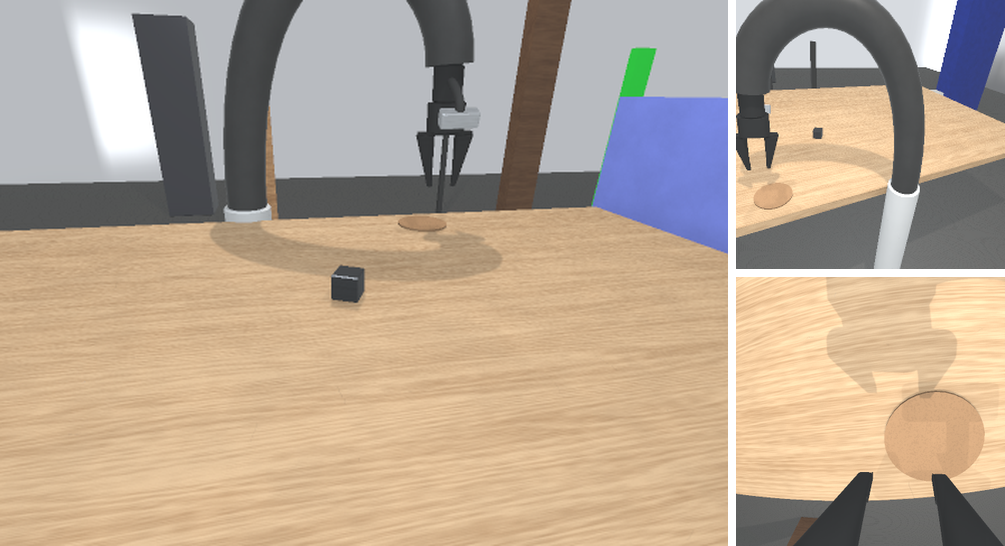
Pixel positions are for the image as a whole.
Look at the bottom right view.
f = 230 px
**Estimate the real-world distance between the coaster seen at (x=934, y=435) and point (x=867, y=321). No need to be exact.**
roughly 4 inches

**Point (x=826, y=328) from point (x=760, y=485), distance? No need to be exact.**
roughly 8 inches

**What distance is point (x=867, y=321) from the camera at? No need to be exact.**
roughly 7 inches

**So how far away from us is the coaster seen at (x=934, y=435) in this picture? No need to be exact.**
roughly 8 inches

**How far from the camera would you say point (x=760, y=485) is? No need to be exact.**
roughly 10 inches

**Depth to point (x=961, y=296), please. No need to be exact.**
roughly 6 inches

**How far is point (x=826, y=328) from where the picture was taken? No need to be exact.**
roughly 7 inches

